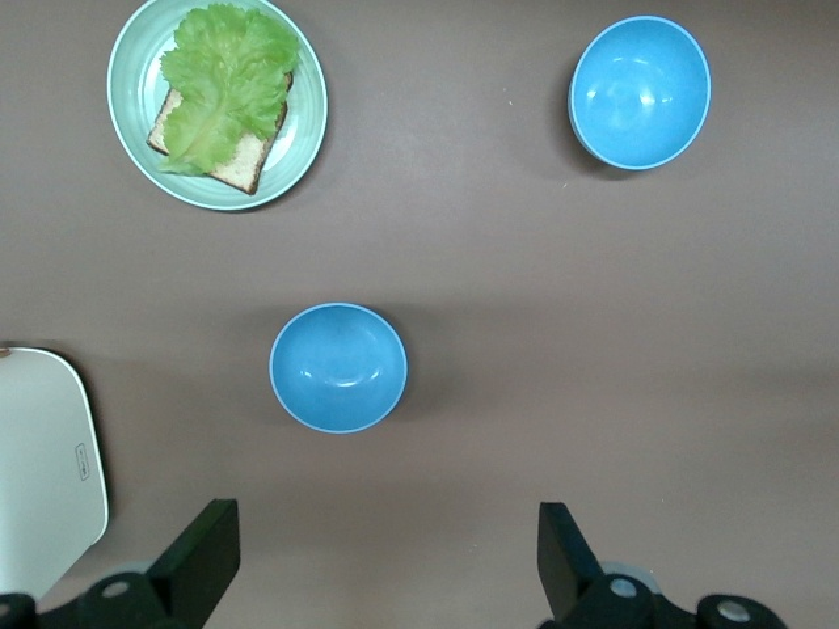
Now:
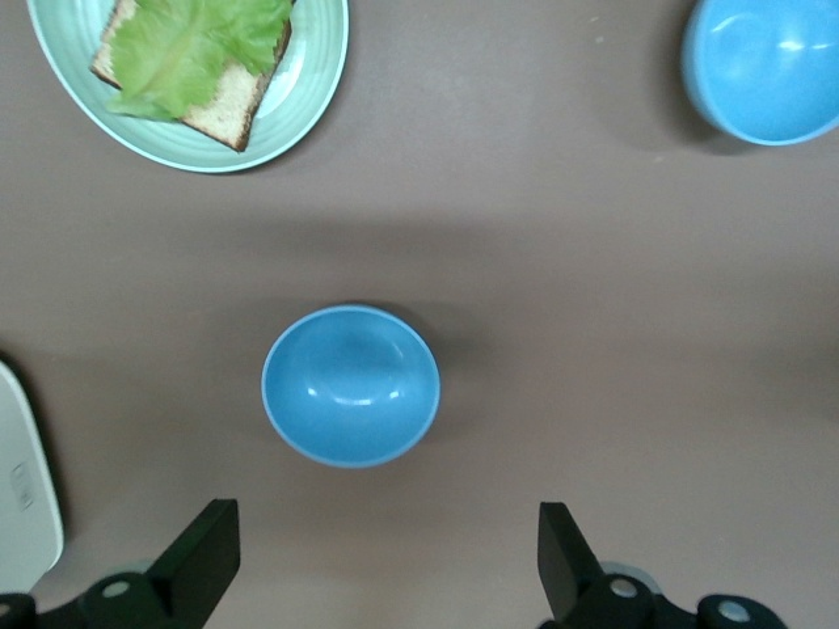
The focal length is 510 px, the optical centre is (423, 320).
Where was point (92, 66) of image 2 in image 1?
[148, 140]
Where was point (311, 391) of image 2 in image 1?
[307, 373]
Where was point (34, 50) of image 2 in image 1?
[108, 132]
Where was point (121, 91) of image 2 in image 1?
[167, 156]
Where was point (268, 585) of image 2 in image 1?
[277, 555]
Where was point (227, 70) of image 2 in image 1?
[242, 137]
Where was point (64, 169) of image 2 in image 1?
[123, 214]
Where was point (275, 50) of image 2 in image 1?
[276, 122]
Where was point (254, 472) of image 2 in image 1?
[265, 451]
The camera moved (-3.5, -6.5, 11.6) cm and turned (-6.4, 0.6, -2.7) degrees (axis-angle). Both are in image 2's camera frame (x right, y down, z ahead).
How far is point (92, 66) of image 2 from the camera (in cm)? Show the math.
Same point in image 1: (148, 140)
Lens distortion: small
Corrected for the turn = (148, 140) rotated by (6.4, -0.6, 2.7) degrees = (138, 58)
Disparity in x = 138 − 92 = 46 px
Pixels from centre = 138 − 423 = -285 px
Depth = (focal length × move right − pixels from centre × move ahead) / disparity = (510 × (-3.5) − (-285) × 11.6) / 46 = (-1785 − (-3306)) / 46 = 1521 / 46 = 33.1 cm
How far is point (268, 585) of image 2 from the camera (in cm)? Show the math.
Same point in image 1: (277, 555)
Lens distortion: small
Corrected for the turn = (277, 555) rotated by (6.4, -0.6, 2.7) degrees = (268, 483)
Disparity in y = 483 − 585 = -102 px
Pixels from centre = 483 − 320 = 163 px
Depth = (focal length × move down − pixels from centre × move ahead) / disparity = (510 × (-6.5) − 163 × 11.6) / (-102) = (-3315 − 1890.8) / (-102) = -5205.8 / (-102) = 51.0 cm
